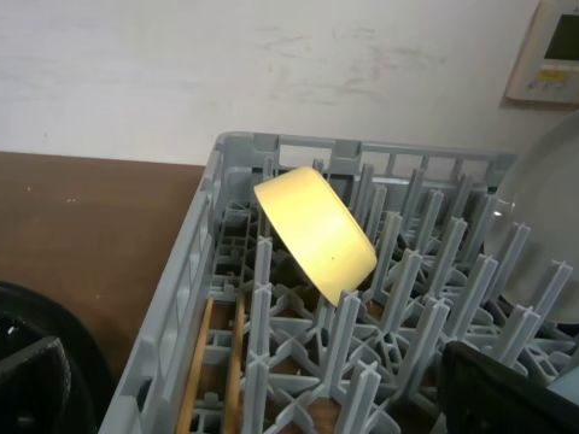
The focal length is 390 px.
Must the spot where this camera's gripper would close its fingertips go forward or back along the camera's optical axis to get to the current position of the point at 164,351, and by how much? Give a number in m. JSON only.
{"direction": "forward", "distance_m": 0.112}

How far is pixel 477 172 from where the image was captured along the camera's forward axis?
508mm

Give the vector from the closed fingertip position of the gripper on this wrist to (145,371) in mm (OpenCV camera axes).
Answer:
(-60, 40, 88)

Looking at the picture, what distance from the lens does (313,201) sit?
285 millimetres

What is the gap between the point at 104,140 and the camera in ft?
1.928

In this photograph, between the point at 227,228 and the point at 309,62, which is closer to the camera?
the point at 227,228

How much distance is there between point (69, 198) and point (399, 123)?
0.482 metres

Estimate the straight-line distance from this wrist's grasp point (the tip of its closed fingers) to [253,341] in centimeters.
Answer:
15.7

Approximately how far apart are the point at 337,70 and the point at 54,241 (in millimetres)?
429

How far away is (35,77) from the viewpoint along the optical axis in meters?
0.536

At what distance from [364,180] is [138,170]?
0.339 metres

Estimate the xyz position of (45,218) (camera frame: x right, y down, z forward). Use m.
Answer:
(-0.293, 0.002, 0.442)

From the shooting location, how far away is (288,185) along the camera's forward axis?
298mm

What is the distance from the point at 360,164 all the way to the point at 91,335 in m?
0.345

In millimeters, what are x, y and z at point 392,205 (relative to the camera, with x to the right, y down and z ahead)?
(122, -14, 483)

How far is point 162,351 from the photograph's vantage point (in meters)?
0.201

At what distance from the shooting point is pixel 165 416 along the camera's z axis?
0.689 feet

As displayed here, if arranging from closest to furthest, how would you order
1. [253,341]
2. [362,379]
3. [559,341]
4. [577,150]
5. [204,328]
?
1. [362,379]
2. [253,341]
3. [204,328]
4. [559,341]
5. [577,150]

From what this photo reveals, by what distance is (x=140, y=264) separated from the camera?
1.279 ft

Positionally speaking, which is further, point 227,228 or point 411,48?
point 411,48

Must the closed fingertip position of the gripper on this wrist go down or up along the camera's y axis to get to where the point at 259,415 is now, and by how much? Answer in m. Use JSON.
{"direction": "down", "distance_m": 0.069}

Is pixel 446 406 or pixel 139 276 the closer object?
pixel 446 406

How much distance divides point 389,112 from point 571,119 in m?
0.242

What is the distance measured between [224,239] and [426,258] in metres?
0.215

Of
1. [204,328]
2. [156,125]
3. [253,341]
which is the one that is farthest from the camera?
[156,125]

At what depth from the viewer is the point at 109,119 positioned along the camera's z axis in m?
0.573

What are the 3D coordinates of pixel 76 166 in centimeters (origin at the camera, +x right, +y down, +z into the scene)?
(-32.8, -7.7, 57.2)
